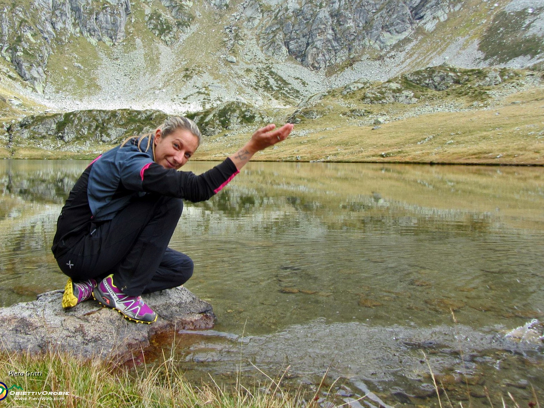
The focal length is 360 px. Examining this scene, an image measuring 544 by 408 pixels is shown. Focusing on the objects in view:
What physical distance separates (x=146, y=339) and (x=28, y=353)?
1.20 m

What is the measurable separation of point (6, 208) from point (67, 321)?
14.2 m

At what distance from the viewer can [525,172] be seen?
30.8m

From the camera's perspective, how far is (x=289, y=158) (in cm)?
6532

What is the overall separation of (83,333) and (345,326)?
3081 mm

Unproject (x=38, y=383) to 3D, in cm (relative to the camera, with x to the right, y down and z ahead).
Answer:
(-181, 140, 279)

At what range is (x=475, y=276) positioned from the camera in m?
6.38

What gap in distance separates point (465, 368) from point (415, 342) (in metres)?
0.61

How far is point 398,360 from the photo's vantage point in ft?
12.2

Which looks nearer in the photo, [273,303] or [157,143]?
[157,143]

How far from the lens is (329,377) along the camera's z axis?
3432 millimetres

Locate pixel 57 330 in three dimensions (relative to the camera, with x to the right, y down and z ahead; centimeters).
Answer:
(-237, 140, 396)

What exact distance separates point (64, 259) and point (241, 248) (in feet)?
15.5

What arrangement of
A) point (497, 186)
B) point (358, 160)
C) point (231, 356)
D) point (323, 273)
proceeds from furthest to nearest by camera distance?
point (358, 160) → point (497, 186) → point (323, 273) → point (231, 356)

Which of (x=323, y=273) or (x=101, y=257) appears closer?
(x=101, y=257)

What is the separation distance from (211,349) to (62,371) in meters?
1.53

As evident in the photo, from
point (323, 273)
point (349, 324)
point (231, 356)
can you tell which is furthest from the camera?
point (323, 273)

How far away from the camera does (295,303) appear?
5.30 metres

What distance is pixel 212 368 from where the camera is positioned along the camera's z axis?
3618 mm

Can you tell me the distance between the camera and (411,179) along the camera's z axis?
27.2m

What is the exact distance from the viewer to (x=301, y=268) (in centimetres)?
707

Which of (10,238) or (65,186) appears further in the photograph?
(65,186)

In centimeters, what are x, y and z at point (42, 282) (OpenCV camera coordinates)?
(-401, 137, 626)
